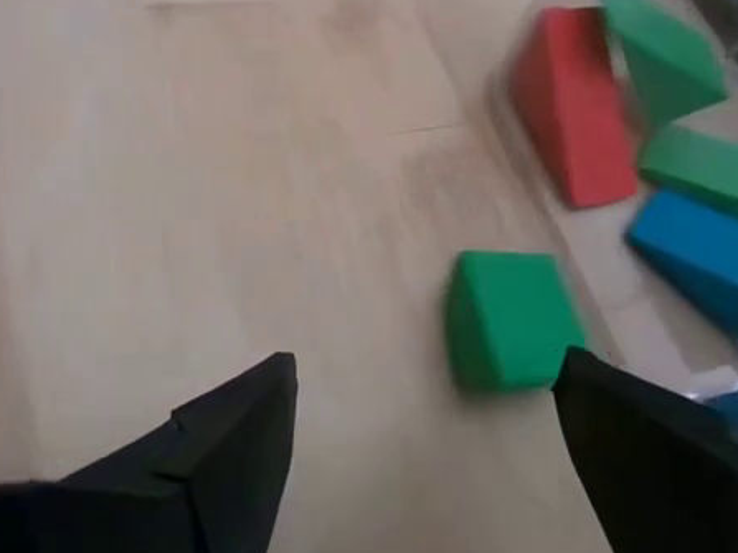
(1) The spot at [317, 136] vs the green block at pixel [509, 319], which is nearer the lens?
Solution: the green block at pixel [509, 319]
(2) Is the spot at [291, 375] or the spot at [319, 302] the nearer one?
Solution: the spot at [291, 375]
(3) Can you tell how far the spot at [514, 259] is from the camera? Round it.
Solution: roughly 14 cm
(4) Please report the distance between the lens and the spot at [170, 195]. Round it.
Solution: roughly 14 cm
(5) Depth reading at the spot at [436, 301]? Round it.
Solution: roughly 15 cm
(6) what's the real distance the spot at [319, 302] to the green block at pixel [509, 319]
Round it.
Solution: roughly 5 cm
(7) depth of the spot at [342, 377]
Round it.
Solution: roughly 14 cm
